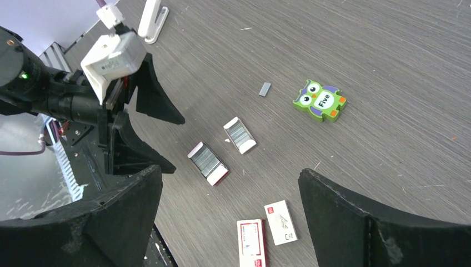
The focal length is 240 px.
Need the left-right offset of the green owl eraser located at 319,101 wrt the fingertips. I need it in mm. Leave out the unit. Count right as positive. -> +138
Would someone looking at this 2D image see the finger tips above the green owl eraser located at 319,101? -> no
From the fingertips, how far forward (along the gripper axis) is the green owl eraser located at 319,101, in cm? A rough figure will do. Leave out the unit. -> 20
